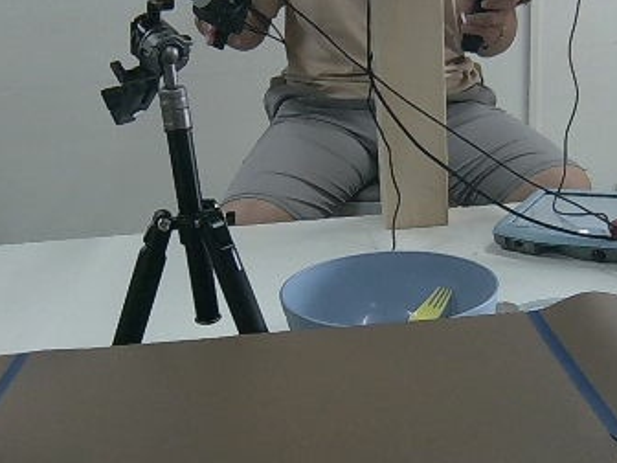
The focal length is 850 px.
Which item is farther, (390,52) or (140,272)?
(390,52)

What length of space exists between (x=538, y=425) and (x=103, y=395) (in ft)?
0.954

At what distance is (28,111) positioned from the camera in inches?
96.12

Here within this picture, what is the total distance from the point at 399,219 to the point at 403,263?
1.319 ft

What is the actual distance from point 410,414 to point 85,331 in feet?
1.785

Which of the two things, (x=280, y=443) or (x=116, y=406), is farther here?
(x=116, y=406)

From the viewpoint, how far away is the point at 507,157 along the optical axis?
1.435m

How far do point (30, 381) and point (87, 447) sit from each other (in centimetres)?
11.8

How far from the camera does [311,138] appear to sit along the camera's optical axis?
153.8 centimetres

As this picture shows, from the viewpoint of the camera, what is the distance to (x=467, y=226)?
4.000ft

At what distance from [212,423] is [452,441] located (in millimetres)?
152

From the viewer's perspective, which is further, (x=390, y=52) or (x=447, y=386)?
(x=390, y=52)

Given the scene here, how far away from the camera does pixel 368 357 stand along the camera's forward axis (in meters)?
0.606

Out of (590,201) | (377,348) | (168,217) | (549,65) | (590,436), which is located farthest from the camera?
(549,65)

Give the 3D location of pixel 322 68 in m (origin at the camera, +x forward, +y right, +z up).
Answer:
(1.655, 0.027, 0.309)

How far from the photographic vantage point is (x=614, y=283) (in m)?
0.963

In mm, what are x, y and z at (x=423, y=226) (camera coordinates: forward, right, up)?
(1241, 167, 7)

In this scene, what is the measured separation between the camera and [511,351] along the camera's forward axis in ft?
1.954

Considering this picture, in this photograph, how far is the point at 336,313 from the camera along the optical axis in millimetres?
811

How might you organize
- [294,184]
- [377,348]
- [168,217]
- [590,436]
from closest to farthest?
[590,436]
[377,348]
[168,217]
[294,184]

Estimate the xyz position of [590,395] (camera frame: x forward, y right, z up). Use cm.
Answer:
(52.5, 17.7, -10.3)

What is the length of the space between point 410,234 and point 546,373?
664 mm

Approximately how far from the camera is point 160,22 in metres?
0.680
